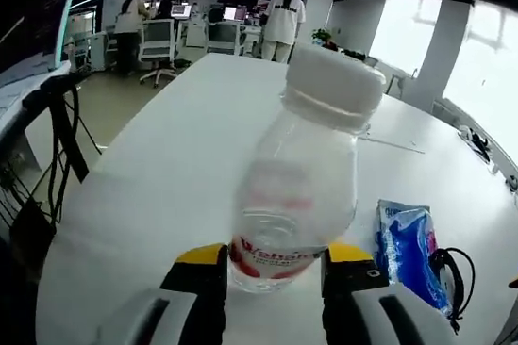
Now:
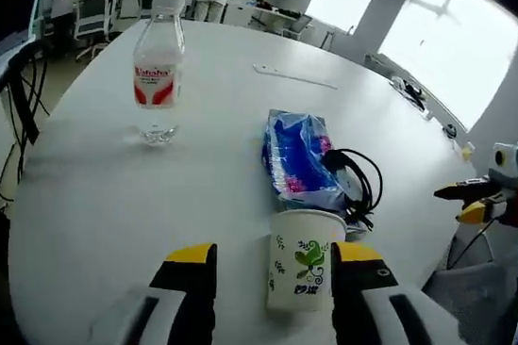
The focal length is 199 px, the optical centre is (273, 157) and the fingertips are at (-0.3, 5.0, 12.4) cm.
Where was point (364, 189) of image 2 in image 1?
[457, 288]
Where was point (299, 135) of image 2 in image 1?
[416, 240]
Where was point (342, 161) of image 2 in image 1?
[443, 259]
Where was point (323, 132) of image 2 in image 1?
[430, 227]
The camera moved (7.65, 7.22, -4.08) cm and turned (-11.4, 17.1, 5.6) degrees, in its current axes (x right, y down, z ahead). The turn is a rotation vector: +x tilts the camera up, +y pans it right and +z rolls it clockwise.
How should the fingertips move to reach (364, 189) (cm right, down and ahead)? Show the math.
In image 1: (457, 288)
Lens distortion: too large to triangulate
Depth by eye ~ 26.7 cm
Right of the camera ~ 13.2 cm
Down from the camera ~ 4.7 cm
Offset = (right, down, depth) - fingertips = (13.2, 4.7, 26.7) - (-0.3, 5.0, 12.4) = (13.5, -0.3, 14.3) cm
Would closing now pinch that exact spot? no
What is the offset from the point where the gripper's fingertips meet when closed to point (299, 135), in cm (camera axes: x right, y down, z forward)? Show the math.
In image 1: (416, 240)
Lens distortion: too large to triangulate
Depth by eye ~ 26.8 cm
Right of the camera = (x - centre x) * depth / focal length = (299 - 273) * 26.8 / 199 = 3.5 cm
Down from the camera = (y - centre y) * depth / focal length = (135 - 157) * 26.8 / 199 = -3.0 cm
Offset = (right, down, depth) - fingertips = (3.5, -3.0, 26.8) - (-0.3, 5.0, 12.4) = (3.8, -8.0, 14.4) cm
Would closing now pinch that exact spot? no
